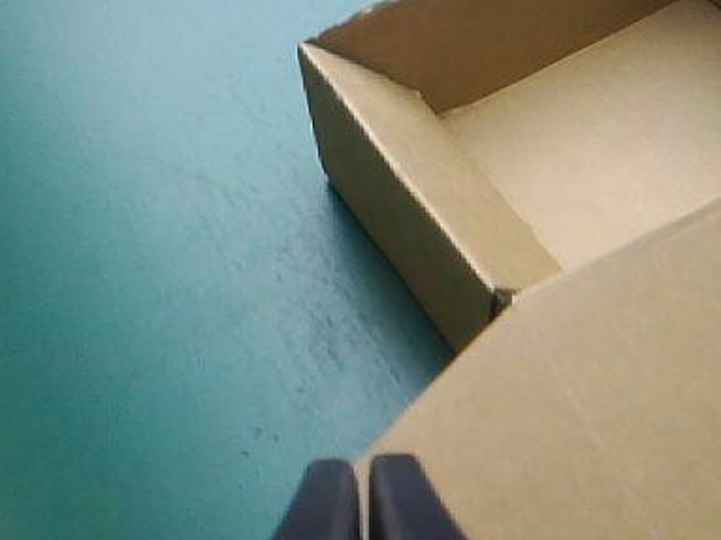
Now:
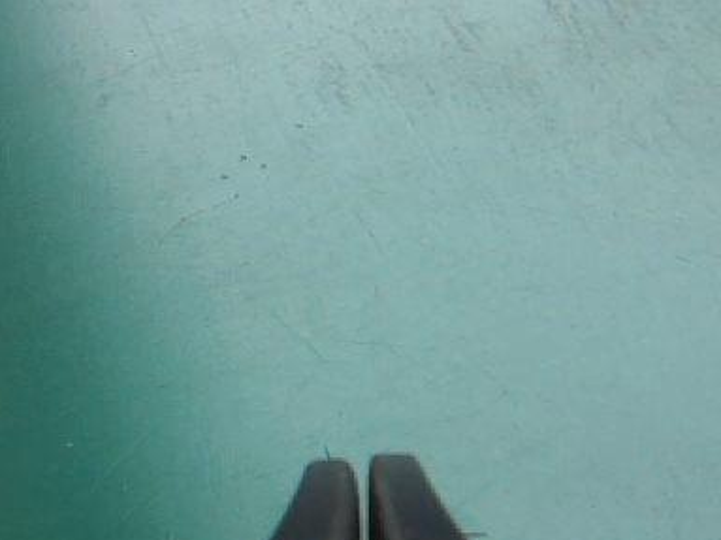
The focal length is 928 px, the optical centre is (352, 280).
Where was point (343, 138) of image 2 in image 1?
[343, 404]
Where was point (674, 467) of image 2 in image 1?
out of view
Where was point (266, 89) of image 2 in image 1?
[272, 354]
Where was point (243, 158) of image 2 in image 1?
[263, 435]
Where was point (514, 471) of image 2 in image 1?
out of view
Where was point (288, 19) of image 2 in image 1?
[281, 272]
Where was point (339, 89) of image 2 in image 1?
[334, 348]
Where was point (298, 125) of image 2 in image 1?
[304, 393]
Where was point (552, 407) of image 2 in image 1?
out of view
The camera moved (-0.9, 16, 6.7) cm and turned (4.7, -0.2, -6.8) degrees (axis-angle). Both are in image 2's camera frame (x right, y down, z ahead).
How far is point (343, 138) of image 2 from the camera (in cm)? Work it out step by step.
Same point in image 1: (343, 404)
Lens distortion: small
Corrected for the turn = (343, 404) rotated by (-4.7, 0.2, 6.8) degrees = (327, 481)
Parallax in y = 481 - 138 = 343 px
Pixels from centre = 481 - 280 = 201 px
Depth = (focal length * move down - pixels from centre * move ahead) / parallax = (928 * 16 - 201 * 6.7) / 343 = (14848 - 1346.7) / 343 = 13501.3 / 343 = 39.4 cm
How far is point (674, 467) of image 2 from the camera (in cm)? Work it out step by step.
Same point in image 1: out of view, so can't triangulate
Depth ≈ 28.7 cm
